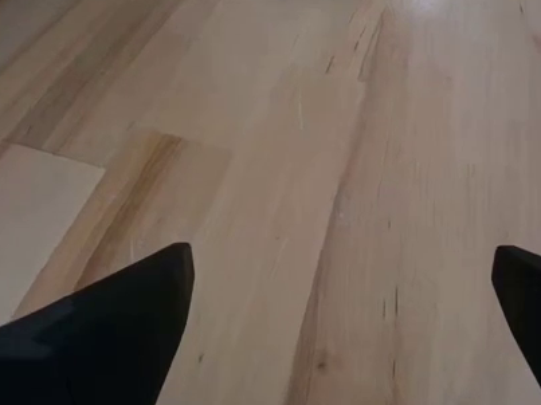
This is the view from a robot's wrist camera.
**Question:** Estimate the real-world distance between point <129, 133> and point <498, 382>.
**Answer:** 17.8 cm

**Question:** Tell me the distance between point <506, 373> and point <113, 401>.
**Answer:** 13.5 cm

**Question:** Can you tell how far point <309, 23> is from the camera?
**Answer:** 24.7 cm

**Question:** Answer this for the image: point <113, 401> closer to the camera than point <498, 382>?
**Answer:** yes

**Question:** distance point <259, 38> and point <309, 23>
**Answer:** 3.3 cm

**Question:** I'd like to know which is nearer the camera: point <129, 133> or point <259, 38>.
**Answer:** point <129, 133>

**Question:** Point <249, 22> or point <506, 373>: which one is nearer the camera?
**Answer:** point <506, 373>

